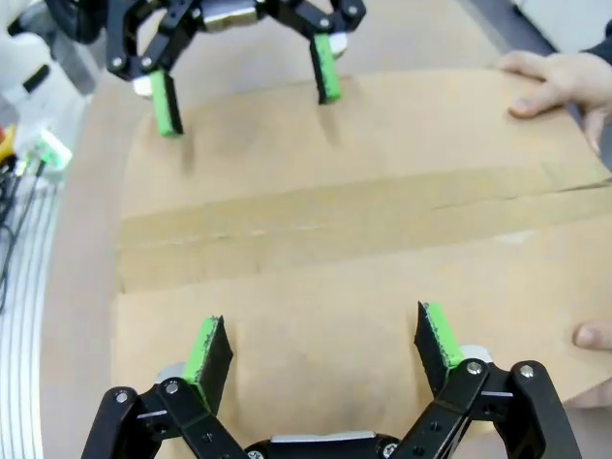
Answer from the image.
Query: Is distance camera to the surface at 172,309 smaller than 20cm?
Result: yes
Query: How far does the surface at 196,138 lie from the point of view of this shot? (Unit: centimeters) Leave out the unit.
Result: 22.4
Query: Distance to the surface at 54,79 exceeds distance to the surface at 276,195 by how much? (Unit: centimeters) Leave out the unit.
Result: 23.0
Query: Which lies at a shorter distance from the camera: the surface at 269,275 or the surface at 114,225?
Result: surface at 269,275
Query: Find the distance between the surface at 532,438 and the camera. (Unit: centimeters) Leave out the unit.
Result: 6.6
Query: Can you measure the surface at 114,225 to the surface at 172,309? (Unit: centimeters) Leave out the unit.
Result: 20.4
